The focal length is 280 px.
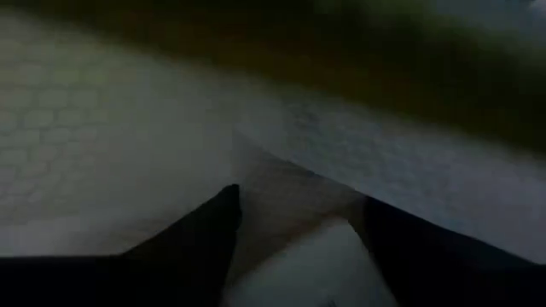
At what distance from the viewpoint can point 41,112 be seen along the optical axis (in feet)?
0.297

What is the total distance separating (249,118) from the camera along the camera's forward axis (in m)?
0.108

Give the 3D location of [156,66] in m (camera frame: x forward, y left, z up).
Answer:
(0.100, 0.042, 0.032)

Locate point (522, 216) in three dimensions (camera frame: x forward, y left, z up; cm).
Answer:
(9.6, -8.7, -2.1)

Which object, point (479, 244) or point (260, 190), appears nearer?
point (479, 244)

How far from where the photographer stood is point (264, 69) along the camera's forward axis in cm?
10.4

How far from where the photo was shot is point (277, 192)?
10.5 centimetres

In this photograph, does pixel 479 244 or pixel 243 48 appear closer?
pixel 479 244

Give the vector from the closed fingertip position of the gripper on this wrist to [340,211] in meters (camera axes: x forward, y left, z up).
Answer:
(-0.004, -0.015, -0.003)

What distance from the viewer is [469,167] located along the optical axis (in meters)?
0.100

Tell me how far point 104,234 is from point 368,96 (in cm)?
10.6

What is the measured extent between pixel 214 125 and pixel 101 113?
0.039m

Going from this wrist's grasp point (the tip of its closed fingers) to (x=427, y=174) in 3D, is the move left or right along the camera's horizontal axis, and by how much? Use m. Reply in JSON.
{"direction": "right", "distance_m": 0.045}

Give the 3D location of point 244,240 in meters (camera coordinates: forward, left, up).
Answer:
(0.101, 0.011, -0.031)

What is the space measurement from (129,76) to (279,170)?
0.208 ft

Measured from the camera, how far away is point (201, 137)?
0.103 m

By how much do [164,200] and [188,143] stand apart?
0.022m

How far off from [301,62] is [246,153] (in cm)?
4.0

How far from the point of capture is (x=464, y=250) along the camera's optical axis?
6.2cm

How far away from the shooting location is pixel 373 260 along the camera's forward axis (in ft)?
0.312

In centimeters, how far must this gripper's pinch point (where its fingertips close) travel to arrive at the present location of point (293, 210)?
0.6

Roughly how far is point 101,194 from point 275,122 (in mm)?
67

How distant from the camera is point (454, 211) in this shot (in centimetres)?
10.0

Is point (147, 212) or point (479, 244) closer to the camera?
point (479, 244)
